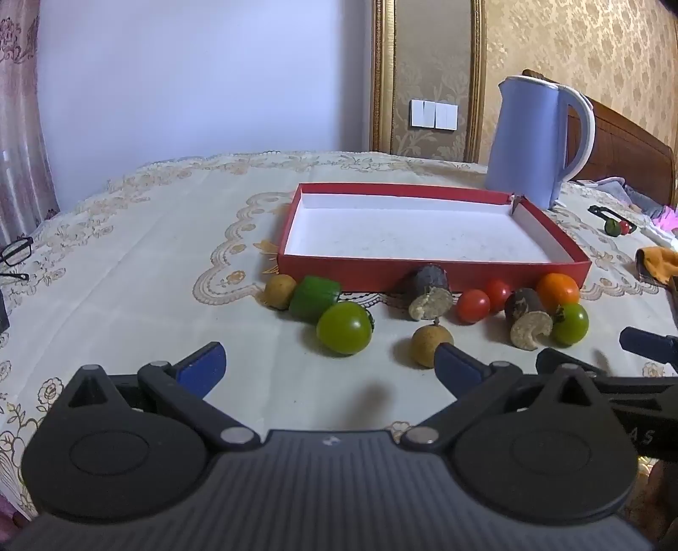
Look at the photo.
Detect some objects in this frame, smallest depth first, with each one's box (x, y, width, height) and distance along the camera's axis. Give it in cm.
- brown longan fruit: [410, 323, 43, 46]; 18.5 cm
- green tomato: [551, 303, 38, 43]; 18.6 cm
- dark brown root piece: [505, 288, 48, 63]; 19.0 cm
- green tomato: [317, 301, 56, 54]; 19.1 cm
- green cucumber piece: [289, 276, 52, 48]; 21.8 cm
- orange fruit: [536, 273, 44, 41]; 21.9 cm
- dark brown root piece: [408, 264, 45, 57]; 22.0 cm
- red cherry tomato: [456, 289, 34, 35]; 22.1 cm
- red cherry tomato: [484, 279, 28, 35]; 23.1 cm
- brown longan fruit: [262, 274, 35, 36]; 23.1 cm
- red and white box: [278, 183, 313, 109]; 34.1 cm
- blue plastic pitcher: [485, 75, 110, 134]; 43.8 cm
- white light switch: [410, 99, 14, 28]; 88.6 cm
- white light switch: [422, 101, 14, 27]; 89.2 cm
- white light switch: [435, 103, 23, 27]; 91.7 cm

